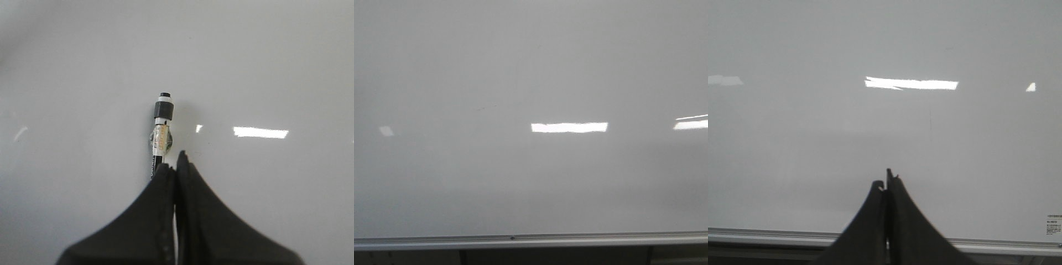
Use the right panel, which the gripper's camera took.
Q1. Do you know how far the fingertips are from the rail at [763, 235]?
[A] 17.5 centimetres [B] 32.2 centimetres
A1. B

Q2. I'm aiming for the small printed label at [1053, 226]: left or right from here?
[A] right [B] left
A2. A

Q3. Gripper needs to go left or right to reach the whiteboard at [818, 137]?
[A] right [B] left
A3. B

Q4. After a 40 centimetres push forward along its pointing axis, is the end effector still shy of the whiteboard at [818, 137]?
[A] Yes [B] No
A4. B

